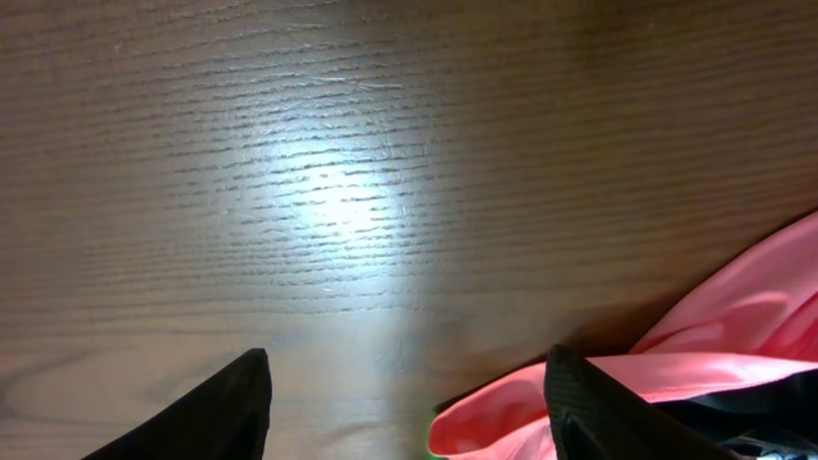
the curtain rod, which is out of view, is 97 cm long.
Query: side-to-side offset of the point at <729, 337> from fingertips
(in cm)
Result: 14.5 cm to the right
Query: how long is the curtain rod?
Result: the curtain rod is 97 cm long.
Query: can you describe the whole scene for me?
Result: a brown wood-grain surface fills most of the view, with a bright patch of light reflecting off it. some pink fabric lies at the lower right, with something black beside it. two dark gripper fingers poke in from the bottom edge.
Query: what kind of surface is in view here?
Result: it's a dark brown surface with a wood grain.
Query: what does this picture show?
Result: it shows a gripper's dark fingers over a brown wood-grain surface with some pink fabric at the lower right.
